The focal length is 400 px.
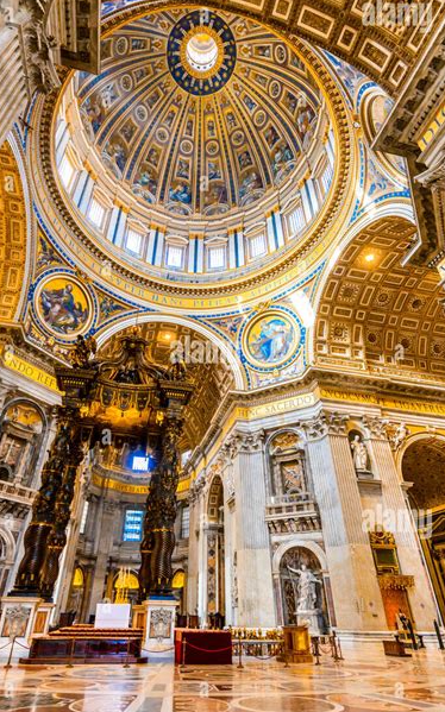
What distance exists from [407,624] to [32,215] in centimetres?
1924

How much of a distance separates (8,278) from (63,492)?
33.0 ft

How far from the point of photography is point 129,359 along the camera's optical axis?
10910 millimetres

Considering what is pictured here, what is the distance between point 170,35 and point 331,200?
14242 mm

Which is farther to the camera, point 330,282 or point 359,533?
point 330,282

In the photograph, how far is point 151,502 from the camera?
31.2ft

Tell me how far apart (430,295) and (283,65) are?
1385 centimetres

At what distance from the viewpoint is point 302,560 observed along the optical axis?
14288mm

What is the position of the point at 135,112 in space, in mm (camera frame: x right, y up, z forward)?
(-5030, 13819, 23400)

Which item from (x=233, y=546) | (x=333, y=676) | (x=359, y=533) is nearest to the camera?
(x=333, y=676)

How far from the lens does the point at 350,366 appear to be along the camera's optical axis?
17.5 meters

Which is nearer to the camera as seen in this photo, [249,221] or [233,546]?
[233,546]

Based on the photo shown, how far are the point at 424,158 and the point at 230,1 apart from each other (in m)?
6.56

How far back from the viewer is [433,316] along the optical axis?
718 inches

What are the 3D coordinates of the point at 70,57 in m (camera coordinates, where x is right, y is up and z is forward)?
(-2.97, 5.79, 8.02)

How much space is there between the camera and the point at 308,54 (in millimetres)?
14475

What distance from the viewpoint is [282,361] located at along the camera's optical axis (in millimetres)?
18783

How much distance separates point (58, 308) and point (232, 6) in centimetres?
1190

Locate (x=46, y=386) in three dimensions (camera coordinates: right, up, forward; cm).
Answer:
(-706, -127, 1553)

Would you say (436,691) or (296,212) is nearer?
(436,691)

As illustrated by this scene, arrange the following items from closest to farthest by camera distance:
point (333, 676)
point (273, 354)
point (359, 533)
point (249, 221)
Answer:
point (333, 676)
point (359, 533)
point (273, 354)
point (249, 221)

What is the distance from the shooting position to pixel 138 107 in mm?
23462

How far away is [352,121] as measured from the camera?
15316 millimetres
